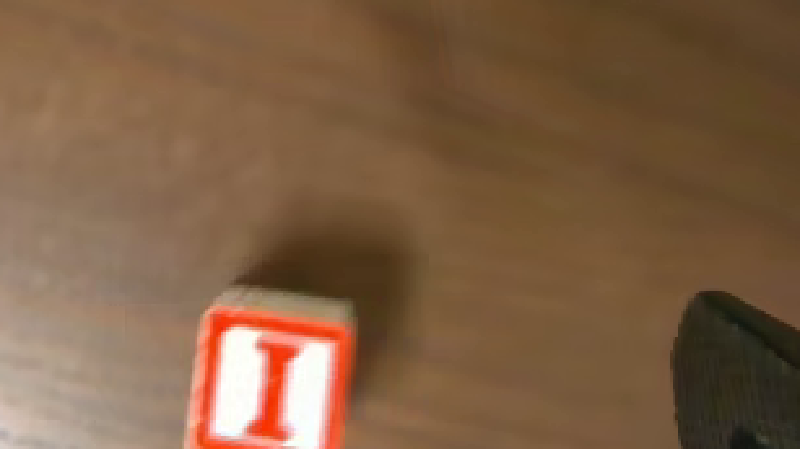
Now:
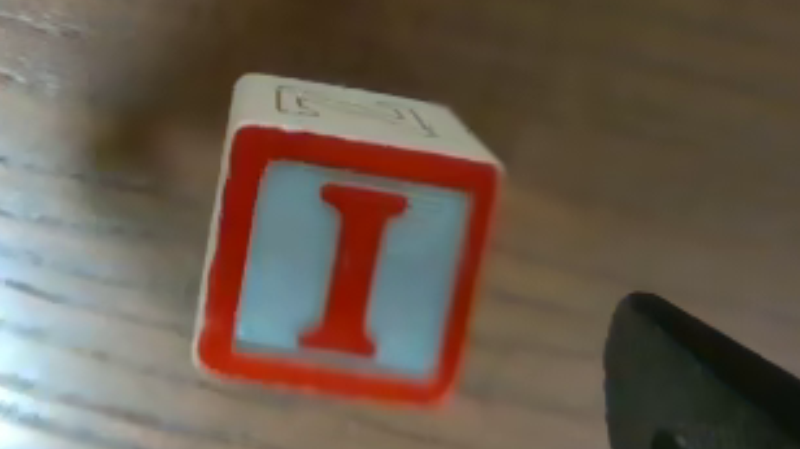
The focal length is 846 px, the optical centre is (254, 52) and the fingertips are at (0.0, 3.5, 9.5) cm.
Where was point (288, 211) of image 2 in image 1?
[238, 356]
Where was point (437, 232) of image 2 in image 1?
[319, 365]
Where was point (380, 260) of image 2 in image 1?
[289, 383]
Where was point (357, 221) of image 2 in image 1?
[274, 361]
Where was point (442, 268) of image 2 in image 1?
[323, 386]
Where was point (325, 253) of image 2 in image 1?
[259, 379]
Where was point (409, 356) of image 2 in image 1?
[307, 441]
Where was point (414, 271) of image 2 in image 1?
[307, 388]
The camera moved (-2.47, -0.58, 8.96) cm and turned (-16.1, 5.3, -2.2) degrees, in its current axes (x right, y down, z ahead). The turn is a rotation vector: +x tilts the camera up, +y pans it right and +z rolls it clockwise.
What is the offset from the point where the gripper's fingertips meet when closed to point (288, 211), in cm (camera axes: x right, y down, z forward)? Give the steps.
In image 1: (238, 356)
Lens distortion: small
With the camera's turn undone = (238, 356) rotated by (16.1, -5.3, 2.2) degrees = (155, 105)
Shift in x = 155 − 288 = -133 px
Pixels from centre = 155 − 254 = -99 px
Depth = (focal length × move right − pixels from centre × move ahead) / shift = (846 × (-2.47) − (-99) × 8.96) / (-133) = (-2089.62 − (-887.04)) / (-133) = -1202.58 / (-133) = 9.0 cm
Right of the camera = (x − centre x) × depth / focal length = (288 − 254) × 9.0 / 846 = 0.4 cm
Down from the camera = (y − centre y) × depth / focal length = (211 − 52) × 9.0 / 846 = 1.7 cm
Offset = (right, down, depth) − fingertips = (0.4, 1.7, 9.0) − (0.0, 3.5, 9.5) = (0.4, -1.8, -0.5) cm
Would the fingertips close on that exact spot? no
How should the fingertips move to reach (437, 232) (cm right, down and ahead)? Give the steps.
In image 1: (319, 365)
Lens distortion: small
With the camera's turn undone = (319, 365) rotated by (16.1, -5.3, 2.2) degrees = (232, 114)
Shift in x = 232 − 437 = -205 px
Pixels from centre = 232 − 254 = -22 px
Depth = (focal length × move right − pixels from centre × move ahead) / shift = (846 × (-2.47) − (-22) × 8.96) / (-205) = (-2089.62 − (-197.12)) / (-205) = -1892.5 / (-205) = 9.2 cm
Right of the camera = (x − centre x) × depth / focal length = (437 − 254) × 9.2 / 846 = 2.0 cm
Down from the camera = (y − centre y) × depth / focal length = (232 − 52) × 9.2 / 846 = 2.0 cm
Offset = (right, down, depth) − fingertips = (2.0, 2.0, 9.2) − (0.0, 3.5, 9.5) = (2.0, -1.5, -0.3) cm
Would the fingertips close on that exact spot? maybe
